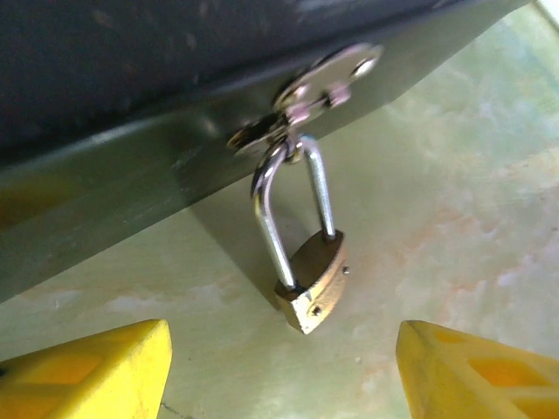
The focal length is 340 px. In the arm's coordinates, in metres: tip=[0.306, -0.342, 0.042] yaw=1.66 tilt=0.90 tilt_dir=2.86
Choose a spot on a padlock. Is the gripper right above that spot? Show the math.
Padlock: at (314, 283)
Going straight down, the gripper lands at: (249, 316)
Gap right in the image ≈ 0.011 m
Gap up in the image ≈ 0.010 m
Image right, in the arm's axes = (cos(yaw), sin(yaw)) = (cos(1.66), sin(1.66)) = (-0.089, 0.996)
Image up, in the arm's axes = (-sin(yaw), cos(yaw)) = (-0.996, -0.089)
Move = gap right × image right + gap up × image up = 0.011 × (-0.089, 0.996) + 0.010 × (-0.996, -0.089) = (-0.011, 0.010) m
Goal = tip + move = (0.306, -0.342) + (-0.011, 0.010) = (0.295, -0.332) m
Length of the move = √((-0.011)² + 0.010²) = 0.015 m
Lined up (within 0.02 m)? 0.015 < 0.02, so yes
